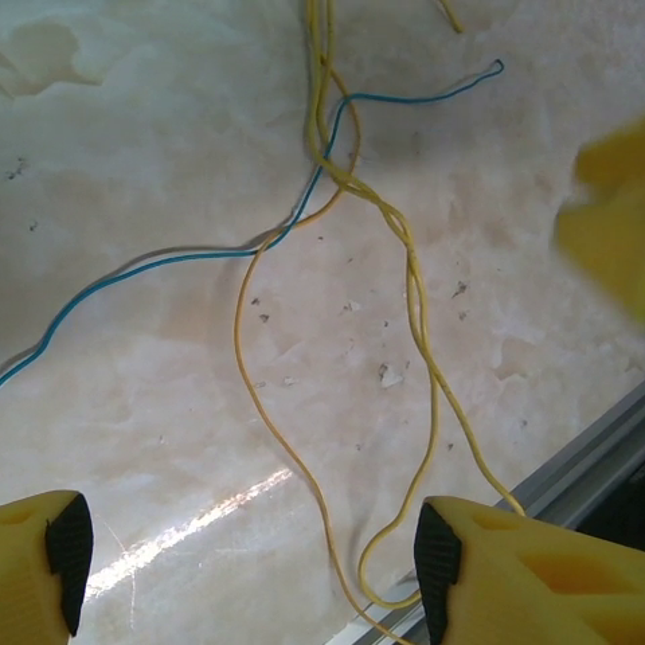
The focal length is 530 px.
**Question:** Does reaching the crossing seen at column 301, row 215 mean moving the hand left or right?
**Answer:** Right

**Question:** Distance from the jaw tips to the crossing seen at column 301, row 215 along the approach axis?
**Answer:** 18.6 cm

